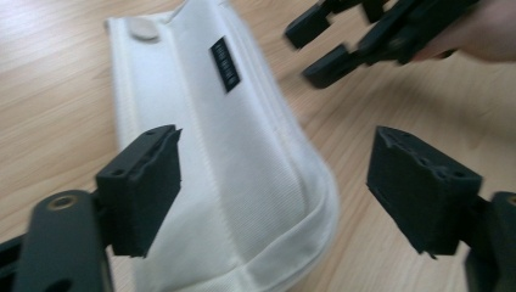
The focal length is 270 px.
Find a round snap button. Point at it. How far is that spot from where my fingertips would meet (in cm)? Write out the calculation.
Where the fingertips would meet: pixel (281, 150), depth ≈ 11.2 cm
Round snap button: pixel (145, 27), depth ≈ 22.6 cm
Forward = object depth - fingertip depth = 22.6 - 11.2 = 11.4 cm
Right of the fingertips ≈ -10.7 cm
Down from the fingertips ≈ -10.4 cm
Total distance = √(forward² + right² + down²) = √(11.4² + (-10.7)² + (-10.4)²) = 18.8 cm
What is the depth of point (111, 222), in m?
0.071
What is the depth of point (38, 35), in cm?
23.3
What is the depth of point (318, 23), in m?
0.230
